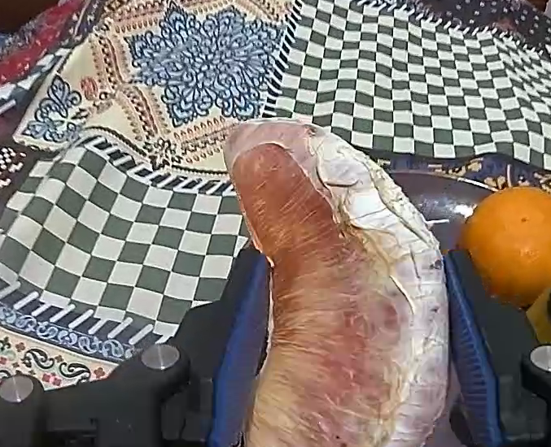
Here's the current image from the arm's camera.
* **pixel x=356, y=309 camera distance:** 10.9 centimeters
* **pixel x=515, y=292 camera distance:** 21.8 centimeters
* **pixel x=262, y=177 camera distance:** 13.2 centimeters
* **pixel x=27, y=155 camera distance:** 29.0 centimeters
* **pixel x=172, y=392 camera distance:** 7.9 centimeters
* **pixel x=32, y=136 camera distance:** 30.2 centimeters
